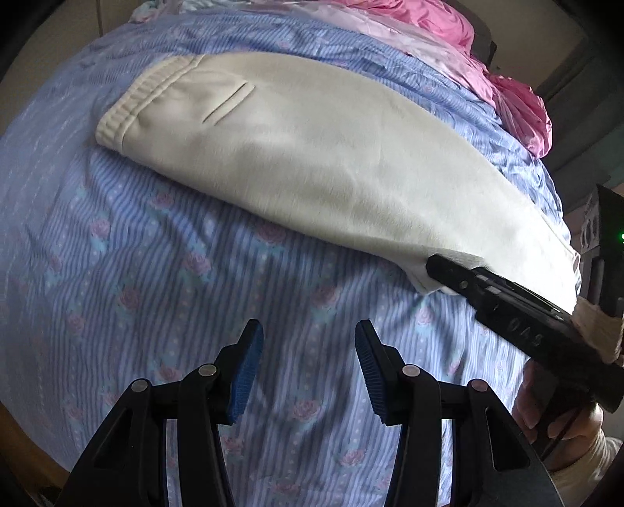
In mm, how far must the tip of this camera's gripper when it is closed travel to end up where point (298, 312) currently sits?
41

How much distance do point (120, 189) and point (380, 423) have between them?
304 millimetres

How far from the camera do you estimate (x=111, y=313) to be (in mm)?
135

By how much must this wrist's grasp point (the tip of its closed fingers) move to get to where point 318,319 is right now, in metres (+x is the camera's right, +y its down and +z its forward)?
(0.007, 0.005, 0.042)

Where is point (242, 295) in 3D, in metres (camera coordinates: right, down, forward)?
(-0.048, 0.022, 0.167)

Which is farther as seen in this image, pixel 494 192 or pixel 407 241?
pixel 494 192

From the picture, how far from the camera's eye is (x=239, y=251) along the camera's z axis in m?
0.173

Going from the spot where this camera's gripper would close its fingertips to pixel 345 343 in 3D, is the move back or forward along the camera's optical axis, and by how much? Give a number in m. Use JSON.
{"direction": "forward", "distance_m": 0.043}

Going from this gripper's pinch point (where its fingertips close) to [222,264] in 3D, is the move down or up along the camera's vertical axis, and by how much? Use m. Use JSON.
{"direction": "up", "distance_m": 0.035}

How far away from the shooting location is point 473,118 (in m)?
0.338

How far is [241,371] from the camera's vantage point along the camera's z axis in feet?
0.238

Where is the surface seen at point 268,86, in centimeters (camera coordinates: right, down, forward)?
(-4.4, -19.6, 20.7)

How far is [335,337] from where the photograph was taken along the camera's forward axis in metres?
0.173

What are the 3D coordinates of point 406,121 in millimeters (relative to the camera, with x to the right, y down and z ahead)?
(123, -180, 243)

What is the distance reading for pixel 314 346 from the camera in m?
0.168

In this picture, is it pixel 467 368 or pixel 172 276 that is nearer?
pixel 172 276

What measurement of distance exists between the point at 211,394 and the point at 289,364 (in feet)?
0.348

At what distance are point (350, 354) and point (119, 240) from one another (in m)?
0.208

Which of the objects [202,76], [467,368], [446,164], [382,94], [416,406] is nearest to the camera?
[416,406]

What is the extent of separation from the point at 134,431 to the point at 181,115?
20.5 cm

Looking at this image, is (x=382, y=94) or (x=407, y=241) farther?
(x=382, y=94)

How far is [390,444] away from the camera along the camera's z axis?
0.161m

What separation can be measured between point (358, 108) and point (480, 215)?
0.208m

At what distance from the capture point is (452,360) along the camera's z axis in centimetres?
19.6

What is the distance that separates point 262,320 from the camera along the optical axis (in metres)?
0.165

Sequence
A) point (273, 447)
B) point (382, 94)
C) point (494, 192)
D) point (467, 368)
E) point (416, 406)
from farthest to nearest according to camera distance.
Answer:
1. point (494, 192)
2. point (382, 94)
3. point (467, 368)
4. point (273, 447)
5. point (416, 406)

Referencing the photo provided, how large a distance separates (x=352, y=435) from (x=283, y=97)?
0.326 metres
